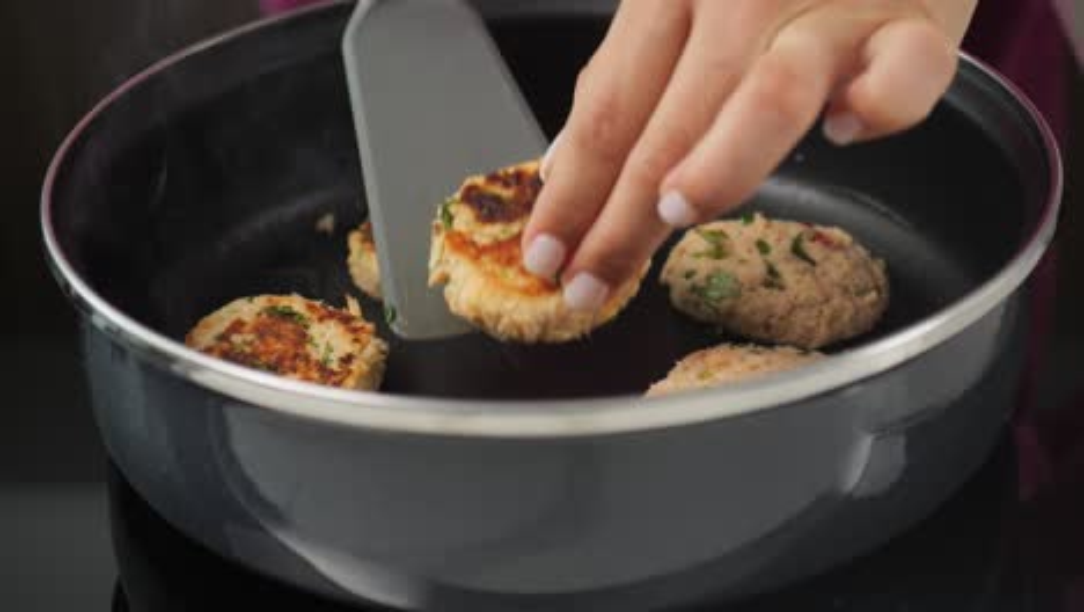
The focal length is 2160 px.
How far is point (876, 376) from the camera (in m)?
0.457
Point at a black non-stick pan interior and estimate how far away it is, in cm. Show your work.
Location: (290, 168)
Edges: (54, 195), (1034, 223)
Apparent span = sqrt((1034 - 54)^2 + (223 - 195)^2) = 980 px
Actual span ≈ 27.3 cm
Depth = focal length * actual span / apparent span = 2160 * 27.3 / 980 = 60.2 cm
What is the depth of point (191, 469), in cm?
47.6
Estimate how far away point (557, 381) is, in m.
0.556
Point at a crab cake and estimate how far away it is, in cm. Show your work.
Location: (777, 281)
Edges: (663, 267), (888, 295)
Apparent span = sqrt((888 - 663)^2 + (295 - 267)^2) = 227 px
Actual span ≈ 6.0 cm
Depth = focal length * actual span / apparent span = 2160 * 6.0 / 227 = 57.1 cm
